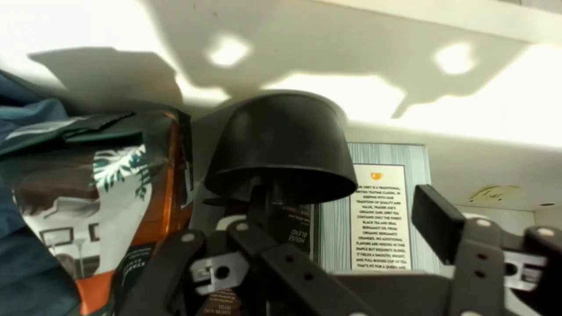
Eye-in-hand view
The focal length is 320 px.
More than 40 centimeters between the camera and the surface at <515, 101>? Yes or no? No
